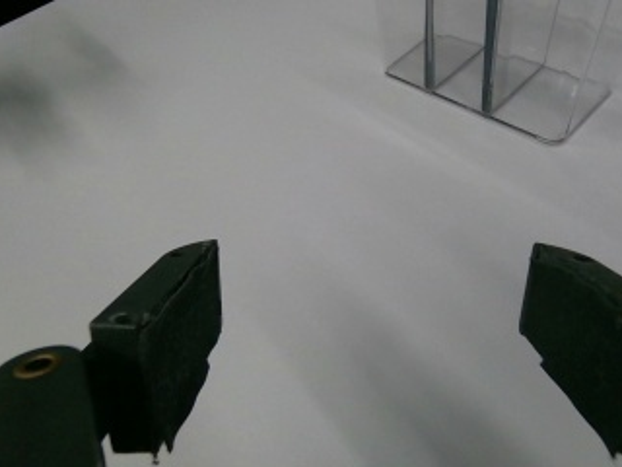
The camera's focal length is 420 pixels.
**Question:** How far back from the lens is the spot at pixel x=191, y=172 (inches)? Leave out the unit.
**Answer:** 10.8

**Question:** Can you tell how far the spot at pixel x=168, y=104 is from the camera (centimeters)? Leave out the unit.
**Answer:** 32.9

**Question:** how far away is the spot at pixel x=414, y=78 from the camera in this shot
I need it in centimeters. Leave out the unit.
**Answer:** 27.1

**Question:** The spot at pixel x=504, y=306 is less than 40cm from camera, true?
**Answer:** yes

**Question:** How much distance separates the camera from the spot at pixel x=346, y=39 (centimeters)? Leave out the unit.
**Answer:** 32.2

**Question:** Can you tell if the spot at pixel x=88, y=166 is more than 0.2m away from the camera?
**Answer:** yes

